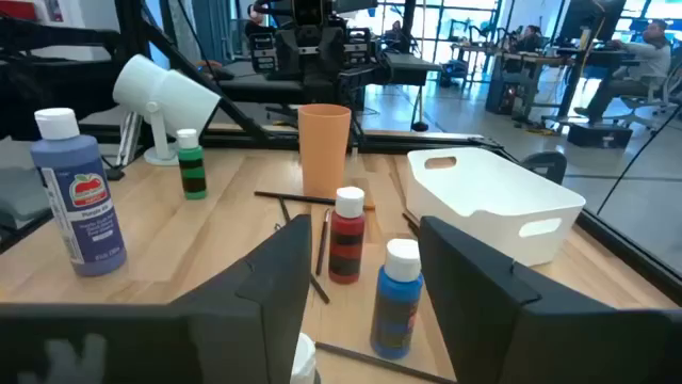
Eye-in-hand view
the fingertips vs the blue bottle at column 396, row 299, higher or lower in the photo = higher
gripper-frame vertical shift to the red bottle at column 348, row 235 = 3.9 inches down
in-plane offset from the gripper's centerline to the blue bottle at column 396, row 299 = 1.2 inches to the right, 4.1 inches down
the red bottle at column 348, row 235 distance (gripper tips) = 8.8 inches
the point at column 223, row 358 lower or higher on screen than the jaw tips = lower
